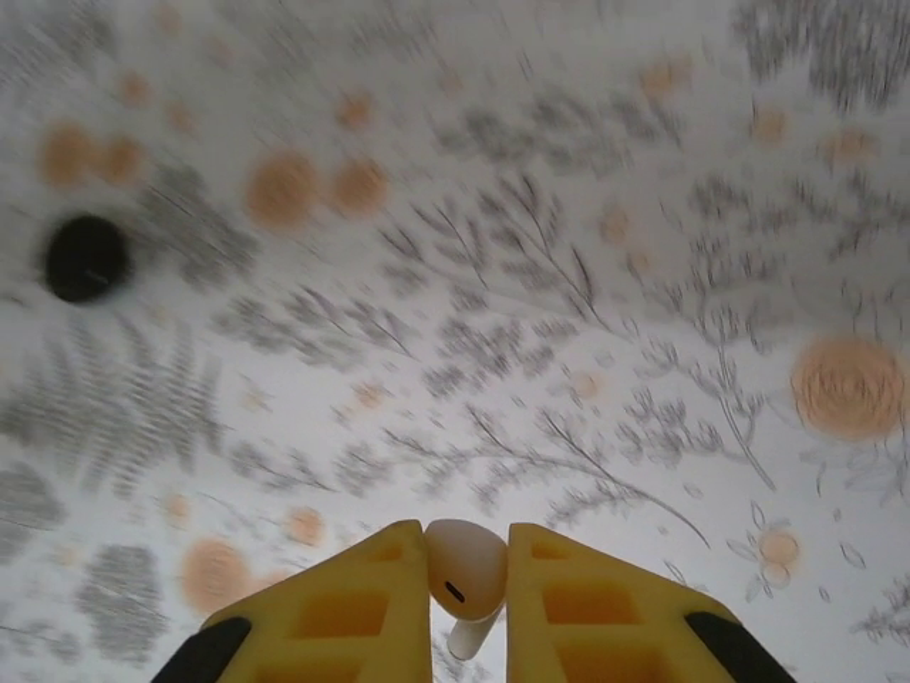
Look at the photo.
**Question:** Moving the center of a region of interest from the loose earbud at (464, 562) over to the blurred dark blob at (86, 256), is the horizontal move to the left or right?
**Answer:** Left

**Question:** Of the statements the loose earbud at (464, 562) is nearer or the blurred dark blob at (86, 256) is nearer, regarding closeness to the lens, which one holds?
**Answer:** The loose earbud is nearer

**Question:** Which half, bottom or top, does the worktop at (597, 214) occupy after the frame is given a three-quarter turn clockwise?
**Answer:** Top

**Question:** If someone who confuses left with right were asked to point at the object on the left here, which would they point at, the loose earbud at (464, 562) or the blurred dark blob at (86, 256)?
**Answer:** The loose earbud

**Question:** If both were identical tools, which would look smaller to this wrist camera, the loose earbud at (464, 562) or the blurred dark blob at (86, 256)?
**Answer:** The blurred dark blob

**Question:** Would shoving the worktop at (597, 214) rightward bring it closer to the middle of the picture?
**Answer:** No

